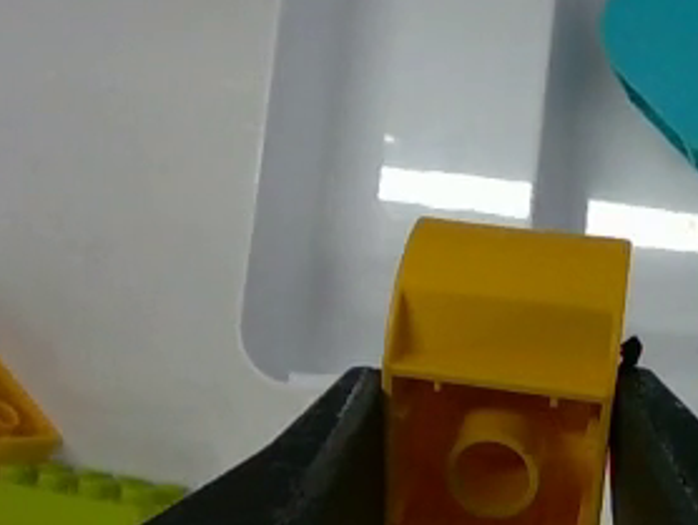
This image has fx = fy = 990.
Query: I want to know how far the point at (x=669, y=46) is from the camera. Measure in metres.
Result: 0.254 m from the camera.
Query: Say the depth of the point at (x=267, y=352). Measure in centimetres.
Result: Around 31.9 cm.
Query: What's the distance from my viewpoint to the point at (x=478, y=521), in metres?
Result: Close to 0.138 m.
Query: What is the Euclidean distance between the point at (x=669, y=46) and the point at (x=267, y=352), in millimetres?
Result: Close to 154 mm.
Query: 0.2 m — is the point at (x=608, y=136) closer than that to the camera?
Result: no
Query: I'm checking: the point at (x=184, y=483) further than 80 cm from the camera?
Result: no
